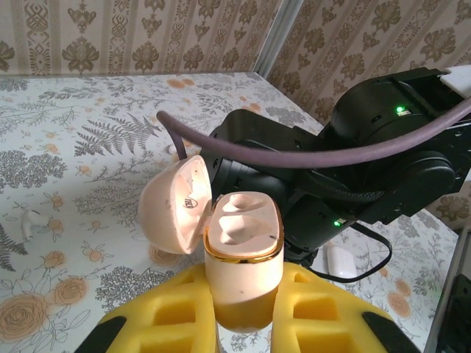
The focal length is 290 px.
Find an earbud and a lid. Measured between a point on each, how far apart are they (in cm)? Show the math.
Earbud: pixel (32, 218), depth ≈ 31.5 cm
Lid: pixel (174, 211), depth ≈ 6.8 cm
Difference in the image plane ≈ 21.7 cm
Depth difference = 31.5 - 6.8 = 24.7 cm
Total distance = sqrt(difference in the image plane^2 + depth difference^2) = sqrt(21.7^2 + 24.7^2) = 32.9 cm
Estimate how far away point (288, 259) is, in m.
0.240
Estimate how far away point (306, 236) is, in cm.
21.7
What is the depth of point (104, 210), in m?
0.360
